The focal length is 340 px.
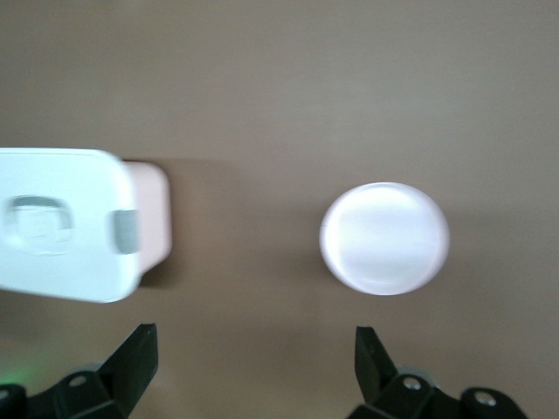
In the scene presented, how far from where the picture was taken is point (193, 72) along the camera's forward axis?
59.0cm

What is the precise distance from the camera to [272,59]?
0.552 metres

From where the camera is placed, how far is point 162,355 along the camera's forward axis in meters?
0.708

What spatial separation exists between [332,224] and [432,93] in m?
0.250

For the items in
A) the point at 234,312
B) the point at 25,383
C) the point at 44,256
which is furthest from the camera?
the point at 25,383

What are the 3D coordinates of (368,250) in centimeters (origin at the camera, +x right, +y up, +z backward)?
(14.3, -6.4, -55.9)

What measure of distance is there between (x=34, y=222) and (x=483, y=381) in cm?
77.4

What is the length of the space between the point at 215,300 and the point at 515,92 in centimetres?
60.0

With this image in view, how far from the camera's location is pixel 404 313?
563mm

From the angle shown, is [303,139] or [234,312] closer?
[303,139]

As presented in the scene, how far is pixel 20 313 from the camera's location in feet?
2.616

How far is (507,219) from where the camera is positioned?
501mm

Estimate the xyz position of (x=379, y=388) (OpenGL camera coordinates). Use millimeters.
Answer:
(34, -62, -117)

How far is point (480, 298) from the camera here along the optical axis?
0.529 metres

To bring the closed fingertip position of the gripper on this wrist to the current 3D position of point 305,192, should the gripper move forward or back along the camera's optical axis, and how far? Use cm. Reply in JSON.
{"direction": "forward", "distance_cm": 41.0}

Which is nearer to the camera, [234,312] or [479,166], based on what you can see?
[479,166]

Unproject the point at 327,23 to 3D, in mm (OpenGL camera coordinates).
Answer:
(72, 292, -521)

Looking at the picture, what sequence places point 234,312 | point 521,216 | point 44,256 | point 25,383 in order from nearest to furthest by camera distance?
point 521,216, point 44,256, point 234,312, point 25,383

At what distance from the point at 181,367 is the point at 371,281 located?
437 millimetres

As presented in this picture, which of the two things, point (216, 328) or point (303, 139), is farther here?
point (216, 328)

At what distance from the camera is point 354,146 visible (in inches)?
21.30

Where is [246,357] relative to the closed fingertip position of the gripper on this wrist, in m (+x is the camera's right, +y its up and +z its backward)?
(-0.057, -0.226, -0.492)

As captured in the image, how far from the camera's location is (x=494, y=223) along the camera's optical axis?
50.6 cm

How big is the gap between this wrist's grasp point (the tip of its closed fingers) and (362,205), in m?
0.416

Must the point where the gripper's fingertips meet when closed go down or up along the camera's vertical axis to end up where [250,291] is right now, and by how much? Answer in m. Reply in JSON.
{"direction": "down", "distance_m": 0.089}

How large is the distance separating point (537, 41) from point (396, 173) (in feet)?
0.825

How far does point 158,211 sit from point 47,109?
34.2 cm
